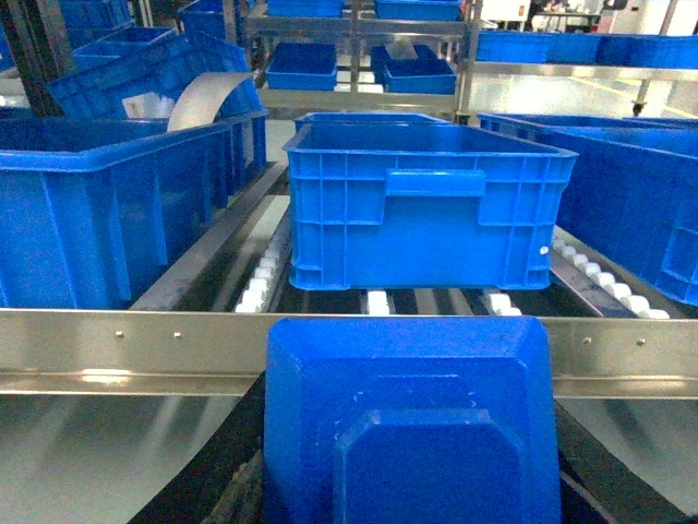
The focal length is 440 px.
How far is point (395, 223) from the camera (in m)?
0.485
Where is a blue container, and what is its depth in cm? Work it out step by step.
Location: (400, 419)
Opposite edges: (265, 420), (554, 420)
Apparent size = 554 - 265 = 289 px
True size ~ 4.4 cm
Distance from the camera = focal length * true size / apparent size = 440 * 4.4 / 289 = 6.7 cm
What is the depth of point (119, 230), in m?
0.432
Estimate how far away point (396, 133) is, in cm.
86.5
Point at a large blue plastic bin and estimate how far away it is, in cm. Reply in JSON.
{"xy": [105, 201], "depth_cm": 41.5}
